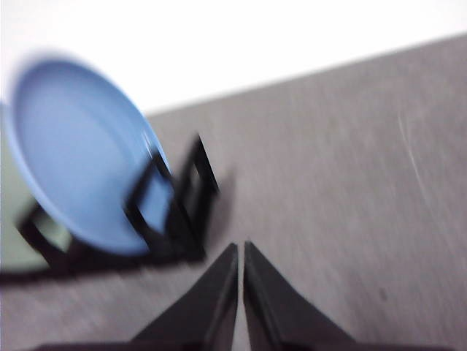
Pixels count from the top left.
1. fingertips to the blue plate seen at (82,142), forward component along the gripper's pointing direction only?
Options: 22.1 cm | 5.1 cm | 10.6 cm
22.1 cm
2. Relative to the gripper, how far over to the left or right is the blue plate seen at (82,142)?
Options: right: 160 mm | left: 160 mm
left: 160 mm
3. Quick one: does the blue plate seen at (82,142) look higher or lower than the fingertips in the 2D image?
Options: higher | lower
higher
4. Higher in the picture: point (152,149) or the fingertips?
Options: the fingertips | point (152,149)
point (152,149)
